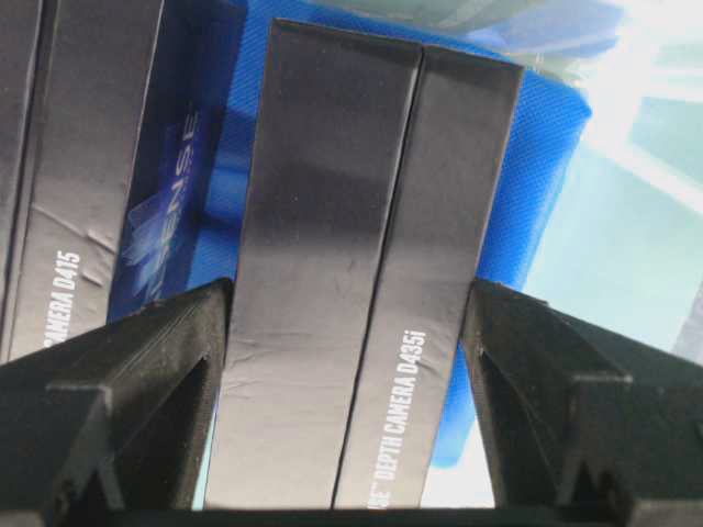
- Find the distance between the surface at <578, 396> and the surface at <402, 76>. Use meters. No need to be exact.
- Roughly 0.07m.
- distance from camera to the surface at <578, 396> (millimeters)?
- The depth is 95mm.
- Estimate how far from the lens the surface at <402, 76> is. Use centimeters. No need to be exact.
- Roughly 13cm.
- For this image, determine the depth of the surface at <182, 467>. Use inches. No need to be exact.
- That's 5in.
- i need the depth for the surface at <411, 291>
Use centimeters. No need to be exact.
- 15cm or so.
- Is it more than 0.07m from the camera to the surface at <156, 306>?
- yes
